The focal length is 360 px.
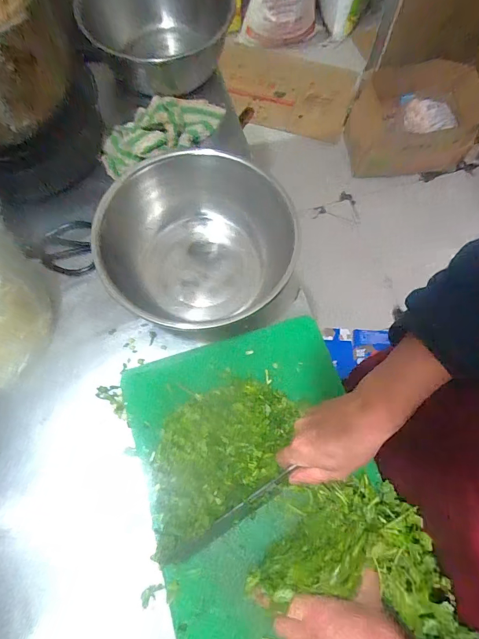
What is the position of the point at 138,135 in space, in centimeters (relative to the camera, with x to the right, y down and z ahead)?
(-18.5, -33.8, 66.7)

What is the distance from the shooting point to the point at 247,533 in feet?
1.634

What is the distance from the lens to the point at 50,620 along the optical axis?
488 millimetres

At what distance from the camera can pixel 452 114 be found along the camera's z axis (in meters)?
1.569

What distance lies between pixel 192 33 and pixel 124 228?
1.857 feet

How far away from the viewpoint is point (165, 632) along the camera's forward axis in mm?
469

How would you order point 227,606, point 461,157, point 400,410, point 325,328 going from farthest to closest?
1. point 461,157
2. point 325,328
3. point 227,606
4. point 400,410

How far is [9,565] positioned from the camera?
0.504 m

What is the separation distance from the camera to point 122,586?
19.47 inches

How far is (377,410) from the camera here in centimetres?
37.7

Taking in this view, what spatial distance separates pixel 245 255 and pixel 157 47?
1.918 ft

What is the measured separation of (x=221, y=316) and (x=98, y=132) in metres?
0.421

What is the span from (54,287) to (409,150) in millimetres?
1577

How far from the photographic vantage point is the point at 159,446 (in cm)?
52.2

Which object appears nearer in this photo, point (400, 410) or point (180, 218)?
point (400, 410)

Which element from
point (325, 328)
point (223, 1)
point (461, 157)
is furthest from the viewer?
point (461, 157)

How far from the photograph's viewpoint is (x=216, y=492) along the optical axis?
1.534 feet

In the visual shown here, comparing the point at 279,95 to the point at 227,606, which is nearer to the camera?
the point at 227,606

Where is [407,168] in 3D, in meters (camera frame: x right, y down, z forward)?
(0.808, -0.728, 1.750)

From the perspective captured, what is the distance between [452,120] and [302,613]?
187.3 centimetres

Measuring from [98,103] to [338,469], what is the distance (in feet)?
2.382

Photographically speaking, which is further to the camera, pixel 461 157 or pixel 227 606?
pixel 461 157

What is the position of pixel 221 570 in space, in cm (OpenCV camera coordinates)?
(-2.4, 33.4, 48.5)
